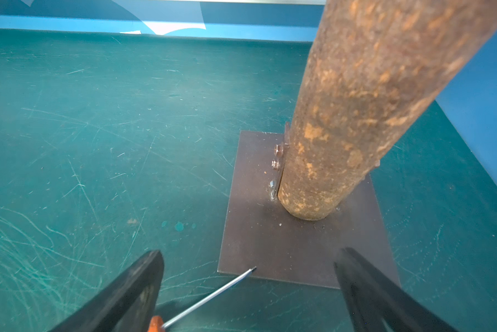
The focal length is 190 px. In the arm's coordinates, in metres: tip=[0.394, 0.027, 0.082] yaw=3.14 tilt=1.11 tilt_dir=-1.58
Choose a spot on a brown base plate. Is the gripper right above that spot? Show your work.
Brown base plate: at (290, 247)
Going straight down, the gripper lands at: (251, 280)
Offset right in the image ≈ 0.036 m
Offset up in the image ≈ 0.023 m
Image right, in the arm's axes = (cos(yaw), sin(yaw)) = (cos(3.14), sin(3.14)) = (-1.000, 0.002)
Image up, in the arm's axes = (-sin(yaw), cos(yaw)) = (-0.002, -1.000)
Move = offset right * image right + offset up * image up = 0.036 * (-1.000, 0.002) + 0.023 * (-0.002, -1.000) = (-0.036, -0.023) m
Target = tip + move = (0.394, 0.027) + (-0.036, -0.023) = (0.358, 0.004) m
Distance to move = sqrt((-0.036)^2 + (-0.023)^2) = 0.043 m
Lined up (within 0.02 m)? 0.043 >= 0.02, so no
